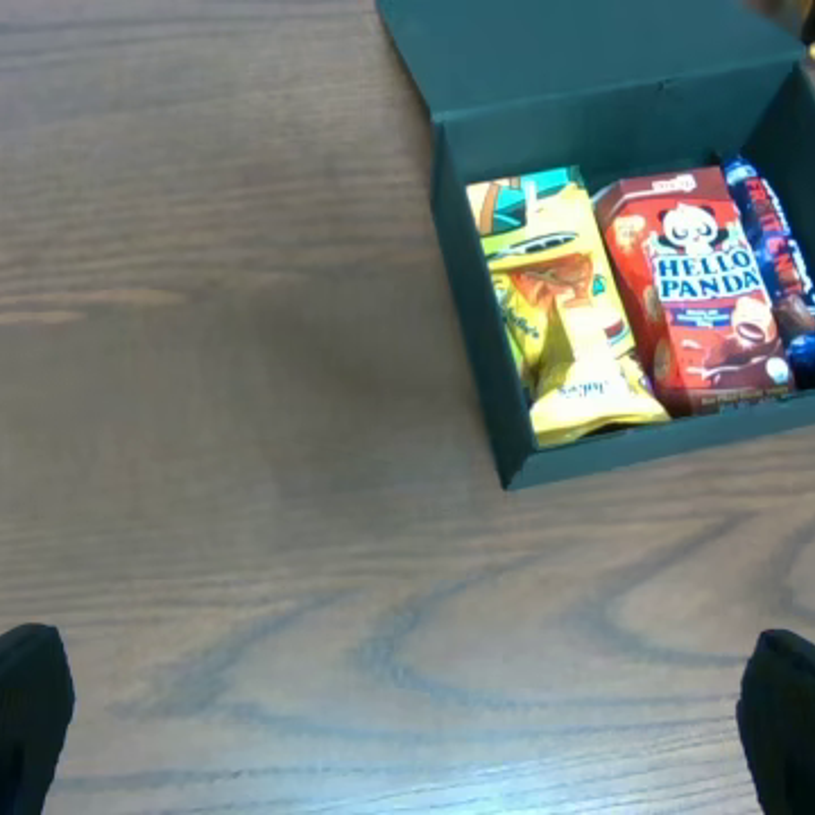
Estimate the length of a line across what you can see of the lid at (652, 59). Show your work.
Real size: about 20.9 cm
Edge pixels: (404, 59), (798, 59)
Size in pixels = 798 - 404 = 394 px
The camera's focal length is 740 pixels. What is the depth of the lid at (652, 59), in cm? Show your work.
Distance = focal length * real size / size in pixels = 740 * 20.9 / 394 = 39.3 cm
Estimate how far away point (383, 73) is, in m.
0.48
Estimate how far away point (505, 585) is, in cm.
38.0
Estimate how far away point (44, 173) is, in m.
0.46
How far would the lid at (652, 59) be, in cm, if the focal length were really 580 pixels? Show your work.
Distance = focal length * real size / size in pixels = 580 * 20.9 / 394 = 30.8 cm
